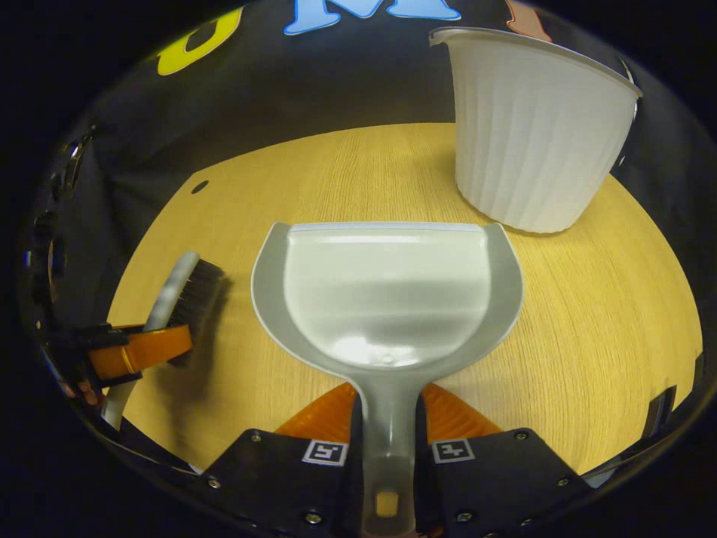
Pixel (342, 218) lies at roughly 9 in from the camera.
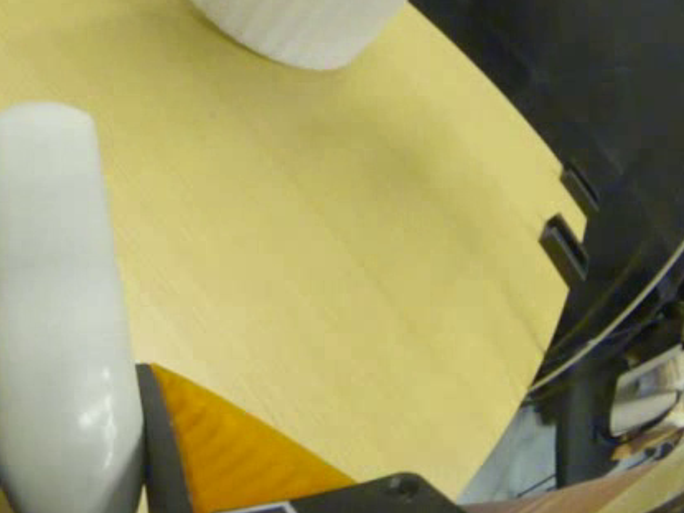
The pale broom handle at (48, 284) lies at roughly 5 in from the camera.
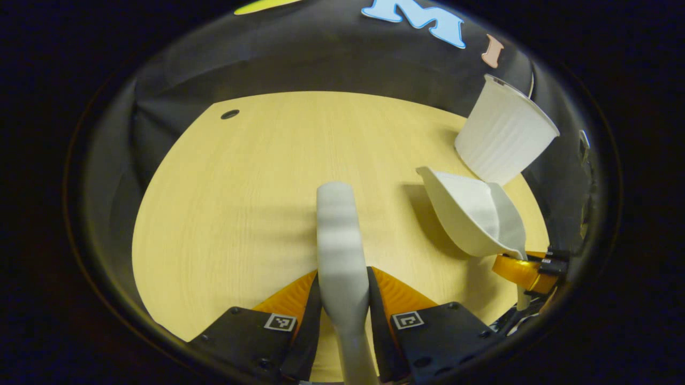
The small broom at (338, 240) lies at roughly 5 in from the camera.
